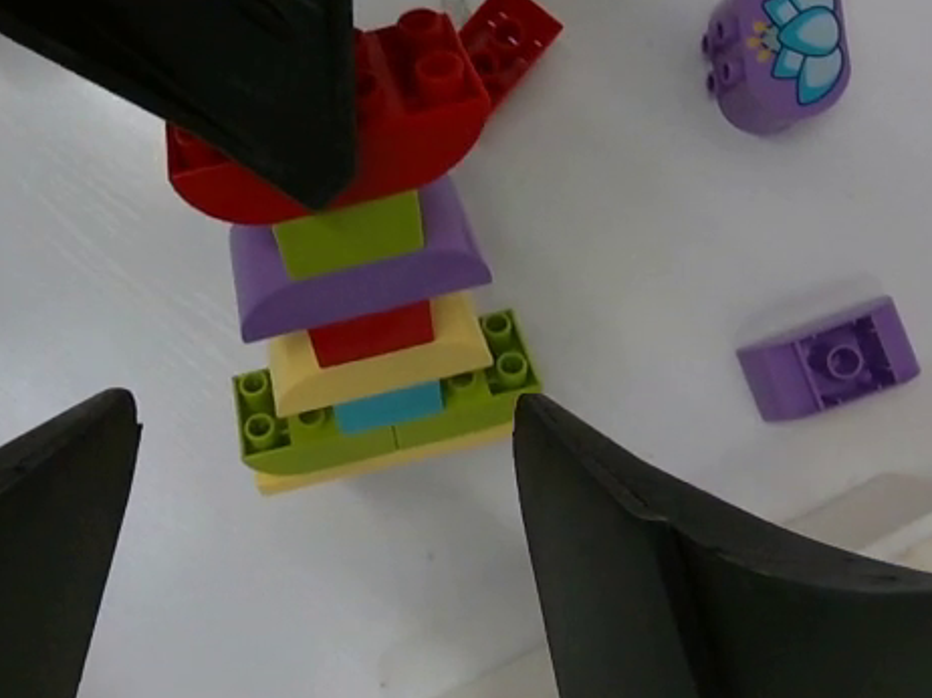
which is closer to the gripper's fingertips, the purple brick located at 852,354 or the lime green lego located at 378,230? pick one.
1. the lime green lego
2. the purple brick
Answer:
1. the lime green lego
The purple brick located at 852,354 is where the red lego located at 511,31 has to end up. Which way does it move, left or right?
1. right
2. left
Answer:
1. right
Is the red lego located at 511,31 a place that the lime green lego located at 378,230 reaches by moving closer to the camera or farther from the camera?
1. farther
2. closer
Answer:
1. farther
With respect to the picture, does the purple brick located at 852,354 head down or up to reach the red lego located at 511,31?
1. down
2. up
Answer:
2. up
